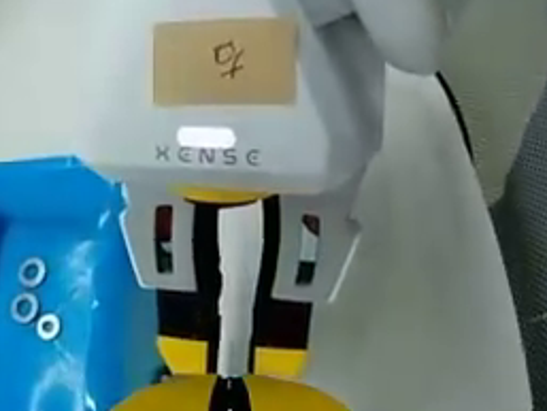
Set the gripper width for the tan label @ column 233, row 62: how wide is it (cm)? The tan label @ column 233, row 62: about 1.5 cm.
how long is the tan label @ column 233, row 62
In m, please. My estimate is 0.025 m.
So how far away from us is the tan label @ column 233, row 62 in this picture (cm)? It's roughly 7.7 cm from the lens.
